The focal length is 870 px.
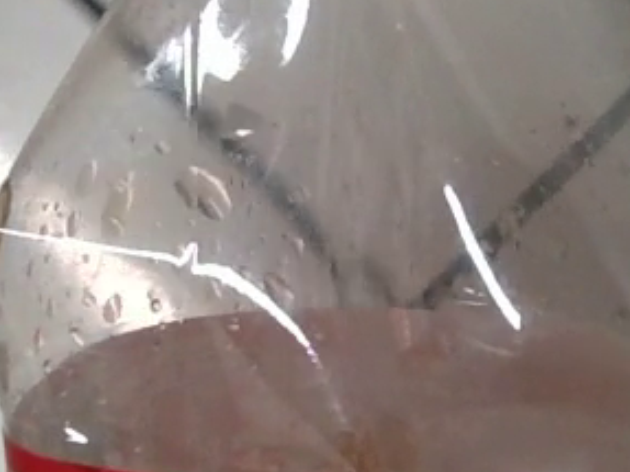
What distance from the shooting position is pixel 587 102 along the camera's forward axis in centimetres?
14.2

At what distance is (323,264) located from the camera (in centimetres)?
14.4

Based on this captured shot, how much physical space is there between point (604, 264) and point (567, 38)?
3.8 cm

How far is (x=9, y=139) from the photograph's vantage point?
0.517 ft

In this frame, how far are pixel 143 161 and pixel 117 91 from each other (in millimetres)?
14

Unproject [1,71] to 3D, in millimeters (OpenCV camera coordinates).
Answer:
(-56, -30, 156)

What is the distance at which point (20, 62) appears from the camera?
156 mm

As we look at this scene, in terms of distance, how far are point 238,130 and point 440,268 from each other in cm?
4.1

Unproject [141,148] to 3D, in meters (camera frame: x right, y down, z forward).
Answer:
(-0.030, -0.015, 0.151)

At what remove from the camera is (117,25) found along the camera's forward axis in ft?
0.504

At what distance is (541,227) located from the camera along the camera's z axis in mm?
141

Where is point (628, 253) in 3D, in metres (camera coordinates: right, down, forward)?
(0.052, 0.003, 0.142)

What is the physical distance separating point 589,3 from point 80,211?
9.3 centimetres

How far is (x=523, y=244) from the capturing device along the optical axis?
141mm

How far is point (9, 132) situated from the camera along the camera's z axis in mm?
157

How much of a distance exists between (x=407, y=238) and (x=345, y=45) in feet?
0.111

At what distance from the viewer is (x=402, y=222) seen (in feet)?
0.467
